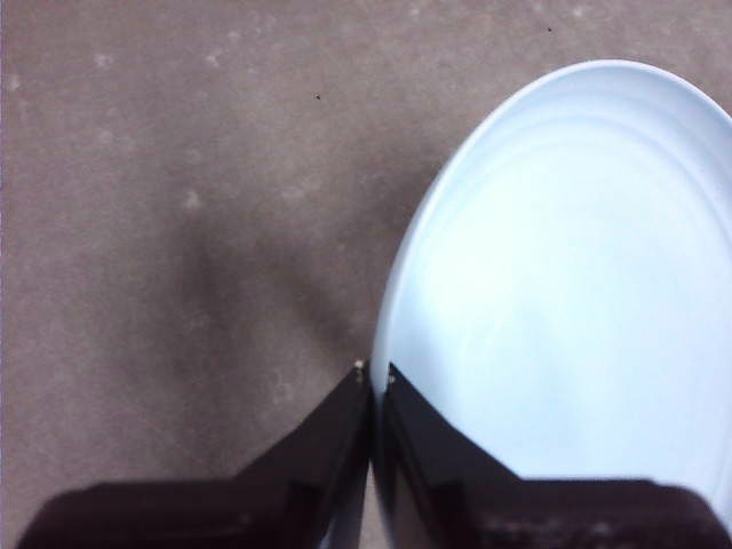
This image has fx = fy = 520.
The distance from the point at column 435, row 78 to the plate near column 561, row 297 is 0.32 meters.
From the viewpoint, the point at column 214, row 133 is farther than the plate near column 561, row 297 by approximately 0.22 meters.
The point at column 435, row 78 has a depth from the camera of 0.44 meters.
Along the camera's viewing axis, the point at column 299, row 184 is 0.39 meters out.
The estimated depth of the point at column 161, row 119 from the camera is 0.40 meters.
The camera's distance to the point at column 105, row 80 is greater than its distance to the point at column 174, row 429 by 0.09 meters.
